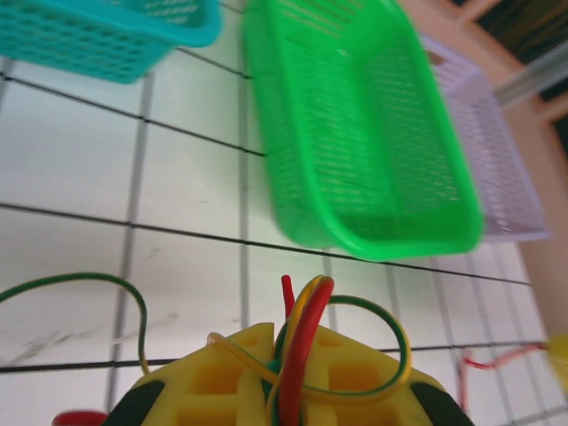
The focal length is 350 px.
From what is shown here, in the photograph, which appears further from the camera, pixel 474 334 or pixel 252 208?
pixel 474 334

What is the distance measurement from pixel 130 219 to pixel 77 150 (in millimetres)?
66

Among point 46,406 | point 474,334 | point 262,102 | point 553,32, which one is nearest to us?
point 46,406

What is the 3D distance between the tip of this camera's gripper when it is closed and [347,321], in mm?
287

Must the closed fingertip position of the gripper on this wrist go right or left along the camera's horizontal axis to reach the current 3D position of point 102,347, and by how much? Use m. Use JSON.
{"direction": "left", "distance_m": 0.122}

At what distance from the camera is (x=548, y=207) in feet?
2.245

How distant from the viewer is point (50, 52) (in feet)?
0.821

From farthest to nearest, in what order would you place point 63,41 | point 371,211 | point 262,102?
1. point 371,211
2. point 262,102
3. point 63,41

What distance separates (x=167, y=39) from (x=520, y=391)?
62.2 centimetres

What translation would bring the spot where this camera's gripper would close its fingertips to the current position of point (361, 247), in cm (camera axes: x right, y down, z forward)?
(5.9, -1.0, 17.4)

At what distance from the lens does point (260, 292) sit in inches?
12.43

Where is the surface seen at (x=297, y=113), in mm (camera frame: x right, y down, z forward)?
(12, -80, 277)

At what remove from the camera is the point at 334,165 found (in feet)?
1.417

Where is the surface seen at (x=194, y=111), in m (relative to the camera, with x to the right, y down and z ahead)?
(-0.086, -0.102, 0.344)

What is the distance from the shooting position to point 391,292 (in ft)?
1.367

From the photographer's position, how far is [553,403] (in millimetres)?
543

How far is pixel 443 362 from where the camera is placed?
0.426 m

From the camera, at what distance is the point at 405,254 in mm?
297

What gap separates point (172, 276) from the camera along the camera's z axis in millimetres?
276

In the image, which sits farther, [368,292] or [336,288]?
[368,292]

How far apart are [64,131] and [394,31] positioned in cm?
44.0

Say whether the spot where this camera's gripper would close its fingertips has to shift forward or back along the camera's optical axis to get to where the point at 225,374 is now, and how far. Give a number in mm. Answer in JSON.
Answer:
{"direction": "back", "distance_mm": 22}

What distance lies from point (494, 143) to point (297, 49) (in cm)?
40.4

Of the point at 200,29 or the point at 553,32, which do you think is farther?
the point at 553,32

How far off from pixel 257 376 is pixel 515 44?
0.843 metres

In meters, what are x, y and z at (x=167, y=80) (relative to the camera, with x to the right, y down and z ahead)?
(-0.111, -0.130, 0.338)

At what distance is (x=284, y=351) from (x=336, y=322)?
29.9 cm
